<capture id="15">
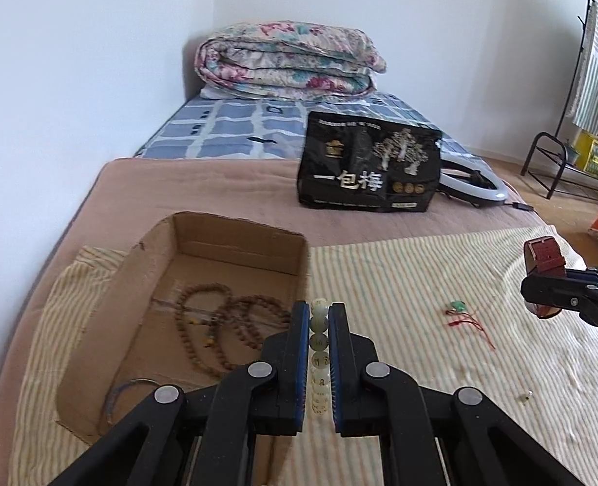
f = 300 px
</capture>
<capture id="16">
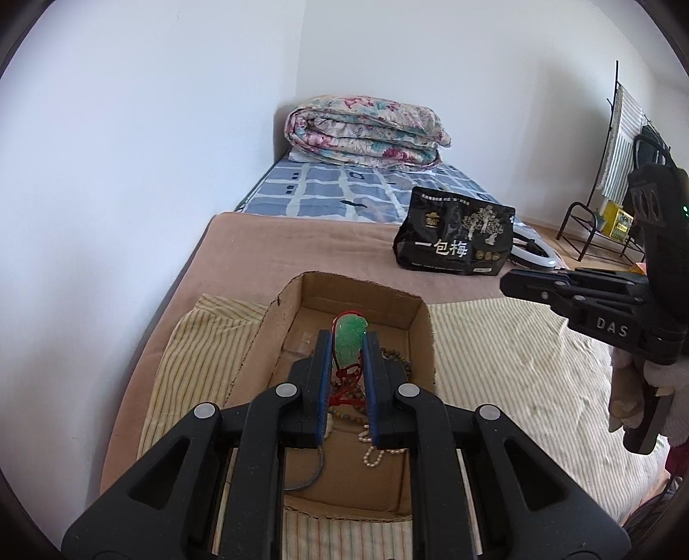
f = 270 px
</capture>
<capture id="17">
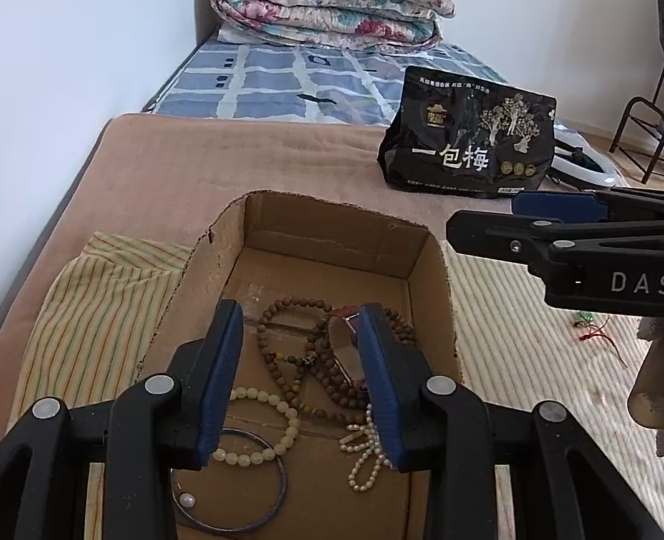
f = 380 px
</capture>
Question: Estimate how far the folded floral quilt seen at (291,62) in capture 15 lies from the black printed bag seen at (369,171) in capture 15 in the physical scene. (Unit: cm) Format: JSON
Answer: {"estimate_cm": 83.7}

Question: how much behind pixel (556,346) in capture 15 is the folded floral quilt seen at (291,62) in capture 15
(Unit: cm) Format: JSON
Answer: {"estimate_cm": 75.0}

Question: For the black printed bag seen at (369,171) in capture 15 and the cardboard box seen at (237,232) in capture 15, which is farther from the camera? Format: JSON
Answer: {"estimate": "black printed bag"}

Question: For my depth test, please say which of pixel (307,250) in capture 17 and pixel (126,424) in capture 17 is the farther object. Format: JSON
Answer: {"estimate": "pixel (307,250) in capture 17"}

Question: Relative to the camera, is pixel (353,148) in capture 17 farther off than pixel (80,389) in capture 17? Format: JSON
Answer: {"estimate": true}

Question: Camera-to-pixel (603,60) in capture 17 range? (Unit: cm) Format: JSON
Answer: {"estimate_cm": 157.8}

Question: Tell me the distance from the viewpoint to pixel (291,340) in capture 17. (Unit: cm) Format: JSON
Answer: {"estimate_cm": 29.6}

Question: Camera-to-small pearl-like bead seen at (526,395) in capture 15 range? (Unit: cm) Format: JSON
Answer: {"estimate_cm": 24.7}

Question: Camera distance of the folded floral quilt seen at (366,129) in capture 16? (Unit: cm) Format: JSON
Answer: {"estimate_cm": 108.0}

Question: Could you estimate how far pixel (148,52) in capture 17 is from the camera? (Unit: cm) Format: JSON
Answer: {"estimate_cm": 59.4}

